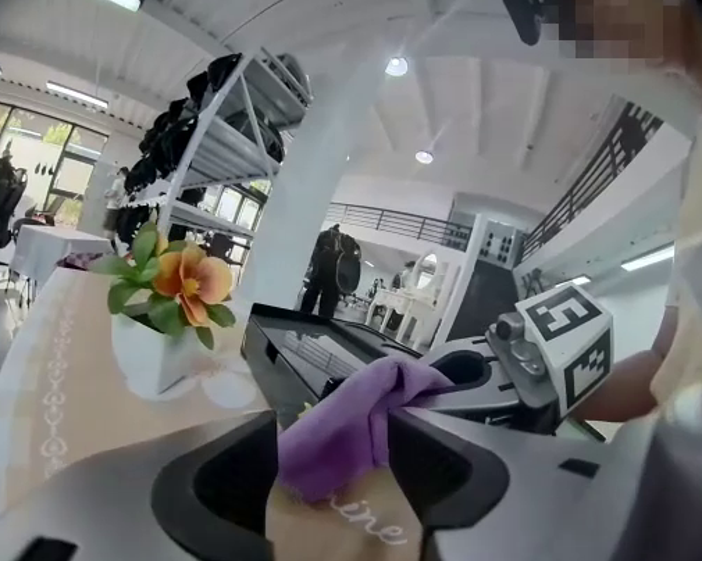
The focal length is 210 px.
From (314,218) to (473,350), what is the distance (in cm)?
103.3

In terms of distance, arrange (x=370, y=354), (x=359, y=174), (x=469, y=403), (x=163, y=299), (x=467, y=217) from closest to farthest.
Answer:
(x=163, y=299), (x=469, y=403), (x=370, y=354), (x=467, y=217), (x=359, y=174)

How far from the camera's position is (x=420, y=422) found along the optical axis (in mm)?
67

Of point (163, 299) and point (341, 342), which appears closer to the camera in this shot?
point (163, 299)

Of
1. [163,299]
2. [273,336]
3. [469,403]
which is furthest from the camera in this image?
[273,336]

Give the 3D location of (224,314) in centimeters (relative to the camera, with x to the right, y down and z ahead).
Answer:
(-11.2, 2.8, 16.5)

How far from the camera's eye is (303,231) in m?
1.06

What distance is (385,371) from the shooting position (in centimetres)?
14.7

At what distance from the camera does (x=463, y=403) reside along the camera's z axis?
5.50 inches

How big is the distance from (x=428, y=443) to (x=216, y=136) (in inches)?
52.80

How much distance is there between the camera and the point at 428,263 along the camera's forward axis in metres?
4.00

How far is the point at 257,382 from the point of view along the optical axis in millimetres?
217

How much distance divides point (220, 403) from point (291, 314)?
18.2 cm

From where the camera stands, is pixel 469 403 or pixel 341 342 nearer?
pixel 469 403

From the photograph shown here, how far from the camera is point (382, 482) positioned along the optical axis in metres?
0.13

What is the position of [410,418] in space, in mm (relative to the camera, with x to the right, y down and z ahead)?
(25, 55, 72)

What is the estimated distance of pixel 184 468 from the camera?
0.03 m

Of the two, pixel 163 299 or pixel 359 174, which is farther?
pixel 359 174

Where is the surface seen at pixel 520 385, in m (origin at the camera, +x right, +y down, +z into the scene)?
(0.137, 0.078, 0.130)

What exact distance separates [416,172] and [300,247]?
4.69 meters

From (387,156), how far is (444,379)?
5.77 metres

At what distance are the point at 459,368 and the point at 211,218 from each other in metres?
1.08

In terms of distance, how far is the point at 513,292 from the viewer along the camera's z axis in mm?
3706
